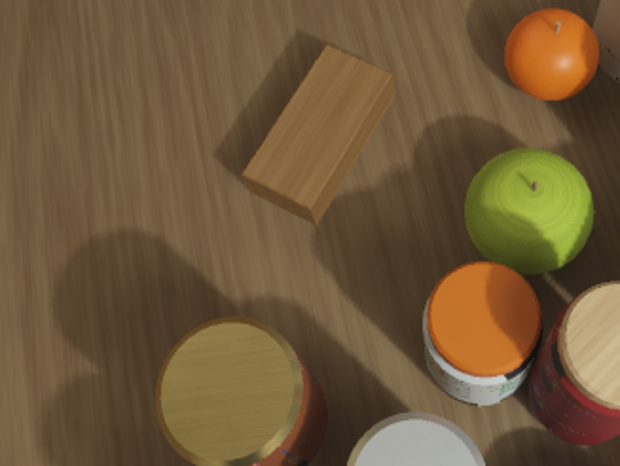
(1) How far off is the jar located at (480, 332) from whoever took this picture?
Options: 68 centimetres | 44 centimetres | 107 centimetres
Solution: 44 centimetres
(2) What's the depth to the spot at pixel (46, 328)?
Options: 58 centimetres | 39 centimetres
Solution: 58 centimetres
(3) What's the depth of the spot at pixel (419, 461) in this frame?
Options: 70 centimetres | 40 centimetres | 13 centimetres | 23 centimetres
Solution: 40 centimetres
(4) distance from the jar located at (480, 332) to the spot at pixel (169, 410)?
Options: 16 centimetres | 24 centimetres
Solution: 16 centimetres
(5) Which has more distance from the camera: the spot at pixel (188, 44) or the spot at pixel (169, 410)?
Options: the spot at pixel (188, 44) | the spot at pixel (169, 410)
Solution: the spot at pixel (188, 44)
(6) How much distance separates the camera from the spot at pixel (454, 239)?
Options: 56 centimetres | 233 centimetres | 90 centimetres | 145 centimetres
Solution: 56 centimetres
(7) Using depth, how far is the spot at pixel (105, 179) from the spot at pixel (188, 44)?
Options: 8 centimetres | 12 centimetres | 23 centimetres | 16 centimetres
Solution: 12 centimetres
